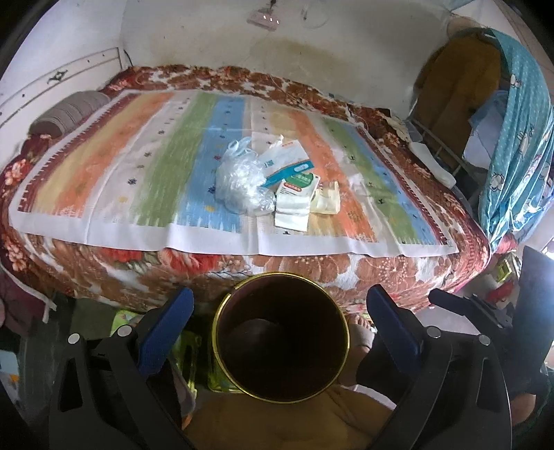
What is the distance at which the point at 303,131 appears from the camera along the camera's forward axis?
744mm

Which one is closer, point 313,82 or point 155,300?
point 155,300

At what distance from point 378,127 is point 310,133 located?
699 millimetres

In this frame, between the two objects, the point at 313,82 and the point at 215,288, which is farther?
the point at 313,82

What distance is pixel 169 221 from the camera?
0.34m

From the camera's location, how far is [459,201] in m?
0.79

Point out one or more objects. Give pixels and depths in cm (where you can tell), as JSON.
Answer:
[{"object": "floral blanket", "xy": [346, 273], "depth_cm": 42.5}, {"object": "crumpled clear plastic bag", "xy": [239, 180]}, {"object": "yellowish wrapper", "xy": [327, 202], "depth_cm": 44.3}, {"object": "striped cloth", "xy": [104, 180], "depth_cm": 34.2}, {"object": "grey pillow", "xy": [69, 111]}]

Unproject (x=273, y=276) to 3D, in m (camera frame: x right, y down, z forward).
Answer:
(-0.013, 0.089, 0.390)

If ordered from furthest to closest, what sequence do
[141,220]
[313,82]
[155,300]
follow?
[313,82]
[155,300]
[141,220]

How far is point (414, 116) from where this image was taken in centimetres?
119.1

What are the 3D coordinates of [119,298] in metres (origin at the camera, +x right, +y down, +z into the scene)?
(-0.451, 0.194, 0.446)

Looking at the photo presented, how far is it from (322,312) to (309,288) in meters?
0.07

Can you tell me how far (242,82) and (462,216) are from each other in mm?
1332

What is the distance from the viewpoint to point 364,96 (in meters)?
1.19

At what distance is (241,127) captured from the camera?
0.65 m

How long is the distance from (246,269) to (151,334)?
0.31 meters

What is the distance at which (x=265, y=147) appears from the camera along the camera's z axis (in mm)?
591

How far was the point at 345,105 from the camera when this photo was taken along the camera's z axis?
3.759 ft
